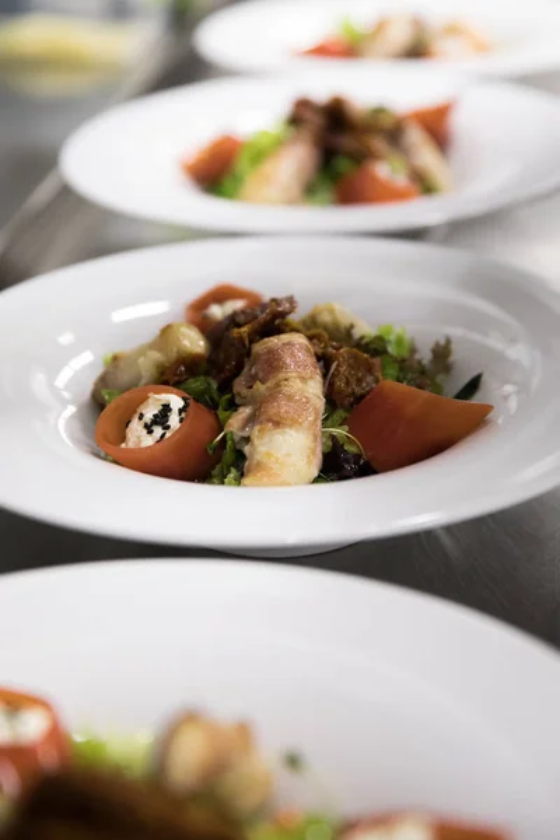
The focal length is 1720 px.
| greater longest dimension the tomato slice seen at (410, 424) vs the white cheese filling seen at (154, 420) | The tomato slice. |
| true width of the bacon-wrapped meat roll seen at (280, 412) | 37 millimetres. |
| length estimate for the plated salad seen at (277, 395) | 177 millimetres. |
| width of the tomato slice seen at (410, 424) | 34 millimetres. |
